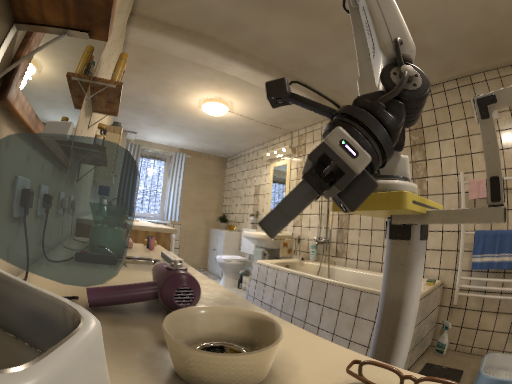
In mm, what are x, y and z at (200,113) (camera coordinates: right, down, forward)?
(-694, -982, 2936)

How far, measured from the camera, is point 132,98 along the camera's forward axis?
8.243 feet

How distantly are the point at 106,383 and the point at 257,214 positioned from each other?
367.5 cm

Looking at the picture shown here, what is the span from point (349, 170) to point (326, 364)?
0.795 feet

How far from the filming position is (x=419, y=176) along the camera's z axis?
1.793 m

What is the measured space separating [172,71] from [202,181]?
112.76 inches

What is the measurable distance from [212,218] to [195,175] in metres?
0.900

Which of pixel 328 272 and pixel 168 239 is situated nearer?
pixel 168 239

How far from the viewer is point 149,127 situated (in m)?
3.461

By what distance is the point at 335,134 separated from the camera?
186 mm

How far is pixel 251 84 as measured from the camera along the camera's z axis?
220.8 cm

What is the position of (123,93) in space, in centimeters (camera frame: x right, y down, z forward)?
(-150.5, -111.9, 237.9)

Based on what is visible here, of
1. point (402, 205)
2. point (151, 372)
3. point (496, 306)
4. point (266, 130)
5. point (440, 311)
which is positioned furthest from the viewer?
point (266, 130)

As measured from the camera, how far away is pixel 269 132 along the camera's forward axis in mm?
3442

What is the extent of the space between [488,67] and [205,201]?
185.10 inches

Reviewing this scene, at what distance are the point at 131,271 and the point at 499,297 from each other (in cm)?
209.8

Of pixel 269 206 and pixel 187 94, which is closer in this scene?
pixel 187 94

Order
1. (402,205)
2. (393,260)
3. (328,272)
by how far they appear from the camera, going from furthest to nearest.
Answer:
1. (328,272)
2. (393,260)
3. (402,205)

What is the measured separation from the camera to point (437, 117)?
1.663m

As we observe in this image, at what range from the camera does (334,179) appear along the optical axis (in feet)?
0.664

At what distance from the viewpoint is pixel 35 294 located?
4.60 inches

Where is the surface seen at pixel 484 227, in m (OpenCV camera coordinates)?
(1.679, 0.261, 1.254)

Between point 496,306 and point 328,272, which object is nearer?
point 496,306
